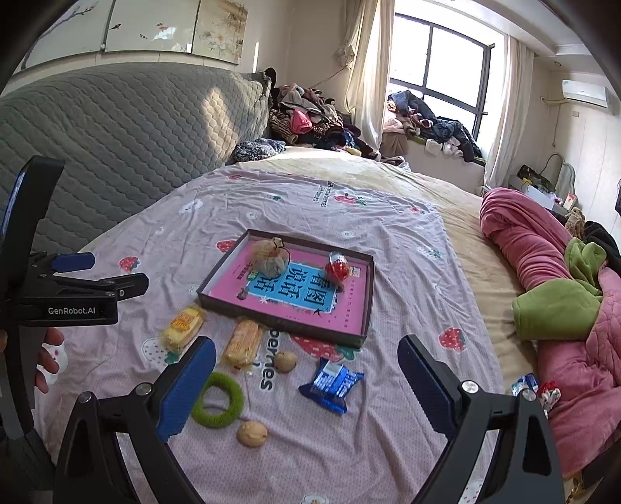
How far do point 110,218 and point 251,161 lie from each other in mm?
819

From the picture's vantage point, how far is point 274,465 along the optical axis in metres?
0.208

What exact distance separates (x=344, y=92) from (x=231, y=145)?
166.8 cm

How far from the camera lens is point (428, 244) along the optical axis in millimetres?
642

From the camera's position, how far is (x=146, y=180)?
2.264 feet

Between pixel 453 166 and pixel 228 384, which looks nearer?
pixel 228 384

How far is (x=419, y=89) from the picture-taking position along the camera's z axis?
7.457 feet

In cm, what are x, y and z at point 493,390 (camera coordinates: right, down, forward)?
(33.0, 21.3, 28.7)

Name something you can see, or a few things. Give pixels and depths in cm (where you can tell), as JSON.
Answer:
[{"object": "yellow snack pack", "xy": [182, 327], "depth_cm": 33.3}, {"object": "blue packet", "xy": [332, 383], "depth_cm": 29.1}, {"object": "orange biscuit pack", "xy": [242, 341], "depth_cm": 33.2}, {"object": "green blanket", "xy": [554, 306]}, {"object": "red-wrapped sweet", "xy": [337, 268], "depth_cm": 45.2}, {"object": "green ring", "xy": [218, 399]}]

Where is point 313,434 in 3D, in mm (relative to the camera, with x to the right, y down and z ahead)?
(6, 205, 248)

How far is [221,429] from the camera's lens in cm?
23.7

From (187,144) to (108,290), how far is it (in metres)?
1.016

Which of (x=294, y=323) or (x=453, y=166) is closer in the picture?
(x=294, y=323)

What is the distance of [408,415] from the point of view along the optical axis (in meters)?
0.270

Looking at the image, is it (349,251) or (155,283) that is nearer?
(155,283)

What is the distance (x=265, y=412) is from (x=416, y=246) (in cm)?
57.0

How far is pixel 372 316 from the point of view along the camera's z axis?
1.399 feet

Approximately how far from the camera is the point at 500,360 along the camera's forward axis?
34.9 cm
